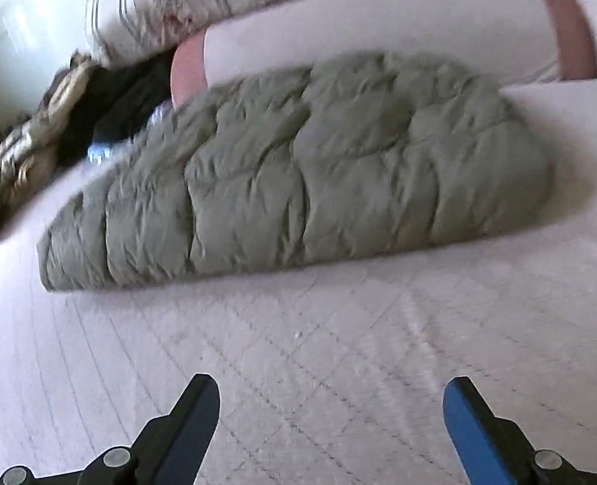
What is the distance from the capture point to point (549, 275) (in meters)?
0.256

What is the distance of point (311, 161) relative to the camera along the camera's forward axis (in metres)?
0.303

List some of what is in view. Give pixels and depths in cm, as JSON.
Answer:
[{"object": "grey-green quilted puffer jacket", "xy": [300, 173], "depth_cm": 30.2}, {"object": "pink bed", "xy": [400, 348], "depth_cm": 25.2}]

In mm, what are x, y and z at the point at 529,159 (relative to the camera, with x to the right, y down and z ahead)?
(179, -70, 259)

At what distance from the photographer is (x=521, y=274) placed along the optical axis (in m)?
0.266

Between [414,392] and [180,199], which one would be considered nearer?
[414,392]

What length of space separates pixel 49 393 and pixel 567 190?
565mm

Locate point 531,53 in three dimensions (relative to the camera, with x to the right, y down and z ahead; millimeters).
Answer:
(399, -350, 534)

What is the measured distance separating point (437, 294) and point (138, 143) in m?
0.381

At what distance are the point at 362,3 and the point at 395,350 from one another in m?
0.597

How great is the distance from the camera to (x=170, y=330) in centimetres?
33.2

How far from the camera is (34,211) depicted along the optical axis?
2.342 feet

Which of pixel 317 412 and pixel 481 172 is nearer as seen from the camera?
pixel 317 412

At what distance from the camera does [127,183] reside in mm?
354

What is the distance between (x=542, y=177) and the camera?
26.0 cm

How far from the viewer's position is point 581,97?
0.473 meters

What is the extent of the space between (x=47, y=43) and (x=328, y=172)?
3.516ft

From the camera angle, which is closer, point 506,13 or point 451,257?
point 451,257
